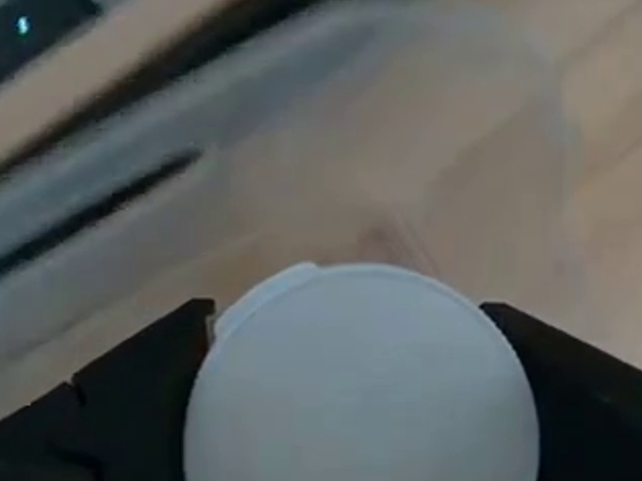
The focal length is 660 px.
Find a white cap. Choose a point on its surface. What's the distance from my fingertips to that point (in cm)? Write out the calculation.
Where the fingertips would meet: pixel (357, 341), depth: about 11.0 cm
White cap: pixel (361, 443), depth: about 7.9 cm
Forward = object depth - fingertip depth = 7.9 - 11.0 = -3.1 cm
Right of the fingertips: about -0.2 cm
Down from the fingertips: about 0.7 cm
Total distance = sqrt(forward^2 + right^2 + down^2) = sqrt((-3.1)^2 + (-0.2)^2 + 0.7^2) = 3.2 cm
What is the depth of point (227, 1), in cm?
13.6
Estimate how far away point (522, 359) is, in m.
0.09
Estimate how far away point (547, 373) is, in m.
0.08
